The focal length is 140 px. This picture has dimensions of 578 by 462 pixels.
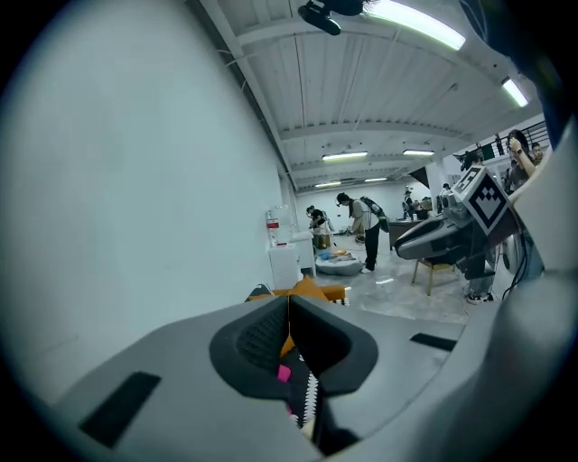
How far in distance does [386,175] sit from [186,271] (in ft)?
17.108

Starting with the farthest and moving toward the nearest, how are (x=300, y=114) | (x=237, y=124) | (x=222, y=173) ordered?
1. (x=300, y=114)
2. (x=237, y=124)
3. (x=222, y=173)

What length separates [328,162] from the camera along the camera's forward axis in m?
3.310

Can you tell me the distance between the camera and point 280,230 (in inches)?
58.05

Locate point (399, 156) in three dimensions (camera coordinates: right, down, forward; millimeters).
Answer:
(3140, -2060, 2949)

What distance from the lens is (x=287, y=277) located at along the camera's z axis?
1492 mm

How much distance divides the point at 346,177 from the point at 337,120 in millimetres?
2112

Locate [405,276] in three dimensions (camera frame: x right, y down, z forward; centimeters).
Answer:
(182.3, 73.0, 167.0)

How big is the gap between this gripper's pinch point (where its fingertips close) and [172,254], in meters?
0.541

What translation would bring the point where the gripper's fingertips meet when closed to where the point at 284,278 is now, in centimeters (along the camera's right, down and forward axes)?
(-5.2, 50.2, 138.7)

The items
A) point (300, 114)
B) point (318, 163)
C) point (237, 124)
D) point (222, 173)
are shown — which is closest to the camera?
point (222, 173)

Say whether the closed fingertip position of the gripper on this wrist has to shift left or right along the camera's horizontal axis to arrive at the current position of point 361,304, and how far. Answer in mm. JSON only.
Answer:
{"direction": "right", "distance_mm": 909}

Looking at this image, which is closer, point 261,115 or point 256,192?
point 256,192

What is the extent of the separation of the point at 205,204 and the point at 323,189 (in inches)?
150.83

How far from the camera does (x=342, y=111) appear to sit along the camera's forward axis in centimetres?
176.5

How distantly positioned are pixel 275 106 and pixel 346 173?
296.8cm

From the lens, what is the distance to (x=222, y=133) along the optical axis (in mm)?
812

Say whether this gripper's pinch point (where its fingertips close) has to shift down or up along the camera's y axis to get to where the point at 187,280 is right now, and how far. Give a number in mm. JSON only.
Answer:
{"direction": "down", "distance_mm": 154}

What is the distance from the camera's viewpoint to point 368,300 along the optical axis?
58.20 inches

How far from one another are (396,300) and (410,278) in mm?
576

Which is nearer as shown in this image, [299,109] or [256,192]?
[256,192]

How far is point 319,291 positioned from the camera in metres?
0.968

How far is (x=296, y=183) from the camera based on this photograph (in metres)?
3.898

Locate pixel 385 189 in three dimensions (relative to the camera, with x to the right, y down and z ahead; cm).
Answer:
(315.4, -128.9, 381.0)

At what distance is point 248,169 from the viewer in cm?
123.1

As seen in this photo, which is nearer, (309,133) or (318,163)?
(309,133)

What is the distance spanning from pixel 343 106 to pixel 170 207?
262.7cm
